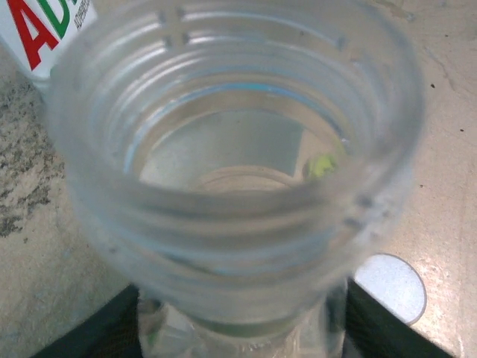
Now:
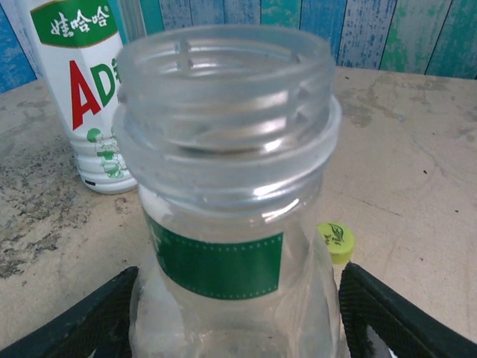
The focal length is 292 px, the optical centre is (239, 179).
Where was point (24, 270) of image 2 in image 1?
[22, 227]
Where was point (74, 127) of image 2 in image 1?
[33, 67]
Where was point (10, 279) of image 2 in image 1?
[10, 237]
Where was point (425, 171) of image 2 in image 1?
[432, 85]
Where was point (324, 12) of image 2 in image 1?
out of view
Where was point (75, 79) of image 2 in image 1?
[14, 4]
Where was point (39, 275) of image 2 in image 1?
[38, 231]
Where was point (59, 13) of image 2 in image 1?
out of view
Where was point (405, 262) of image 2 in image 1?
[405, 189]
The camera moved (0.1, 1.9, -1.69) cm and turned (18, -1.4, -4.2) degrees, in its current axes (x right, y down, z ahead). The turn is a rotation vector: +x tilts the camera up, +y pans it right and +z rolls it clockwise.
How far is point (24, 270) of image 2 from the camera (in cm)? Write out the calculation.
Same point in image 1: (22, 227)
Lens distortion: small
Corrected for the turn = (22, 227) rotated by (-18, 1.4, 4.2) degrees = (6, 310)
Parallax in y = 310 − 270 = 40 px
Pixels from centre = 310 − 179 = 131 px
Depth = (focal length × move down − pixels from centre × move ahead) / parallax = (292 × 1.9 − 131 × (-1.69)) / 40 = (554.8 − (-221.39)) / 40 = 776.19 / 40 = 19.4 cm
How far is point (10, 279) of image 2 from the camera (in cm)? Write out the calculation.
Same point in image 1: (10, 237)
Lens distortion: small
Corrected for the turn = (10, 237) rotated by (-18, 1.4, 4.2) degrees = (-11, 320)
Parallax in y = 320 − 279 = 41 px
Pixels from centre = 320 − 179 = 141 px
Depth = (focal length × move down − pixels from centre × move ahead) / parallax = (292 × 1.9 − 141 × (-1.69)) / 41 = (554.8 − (-238.29)) / 41 = 793.09 / 41 = 19.3 cm
